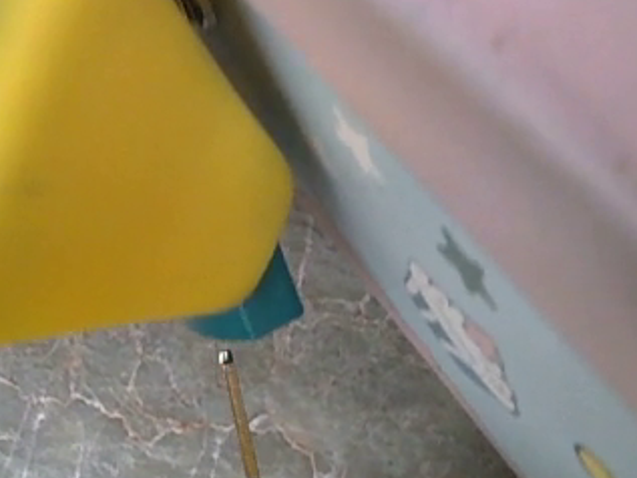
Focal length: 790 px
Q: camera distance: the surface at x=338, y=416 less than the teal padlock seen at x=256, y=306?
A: no
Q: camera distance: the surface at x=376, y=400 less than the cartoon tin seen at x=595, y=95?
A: no
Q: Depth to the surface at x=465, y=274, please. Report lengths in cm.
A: That's 6.4 centimetres.
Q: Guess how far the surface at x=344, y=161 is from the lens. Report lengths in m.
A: Roughly 0.074 metres from the viewpoint.
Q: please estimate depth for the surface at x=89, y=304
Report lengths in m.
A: 0.062 metres.
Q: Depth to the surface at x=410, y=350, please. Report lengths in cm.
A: It's 13.5 centimetres away.
